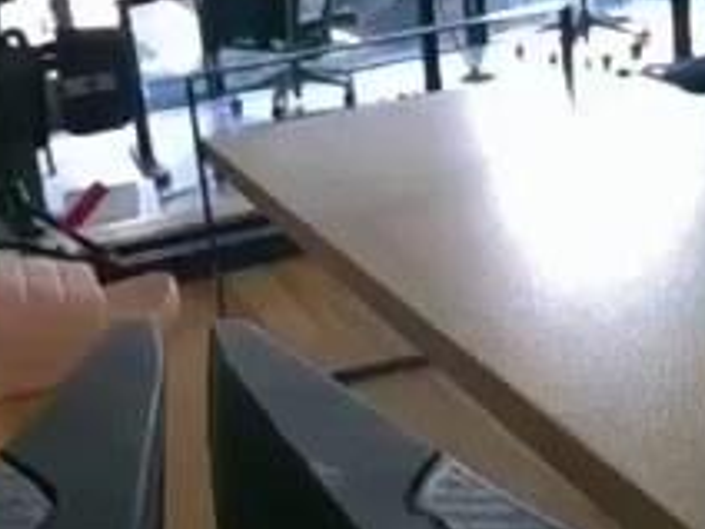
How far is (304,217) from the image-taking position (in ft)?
1.223

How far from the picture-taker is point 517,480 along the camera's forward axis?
1.642 ft

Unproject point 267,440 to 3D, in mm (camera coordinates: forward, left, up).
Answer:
(84, 7, -13)

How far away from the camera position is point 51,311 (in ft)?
2.027

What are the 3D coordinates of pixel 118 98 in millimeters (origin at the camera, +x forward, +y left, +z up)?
(624, 138, 98)

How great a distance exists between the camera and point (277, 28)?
15.948ft

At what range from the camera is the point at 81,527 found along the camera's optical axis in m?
0.065

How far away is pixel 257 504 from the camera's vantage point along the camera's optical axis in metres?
0.088

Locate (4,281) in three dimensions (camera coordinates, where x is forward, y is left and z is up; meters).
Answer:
(0.626, 0.207, -0.011)

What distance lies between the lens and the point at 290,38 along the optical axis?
16.046 feet

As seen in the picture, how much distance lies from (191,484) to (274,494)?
43.8 cm

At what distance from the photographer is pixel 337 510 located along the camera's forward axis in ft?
0.231

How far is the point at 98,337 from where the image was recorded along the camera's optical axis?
24.49 inches
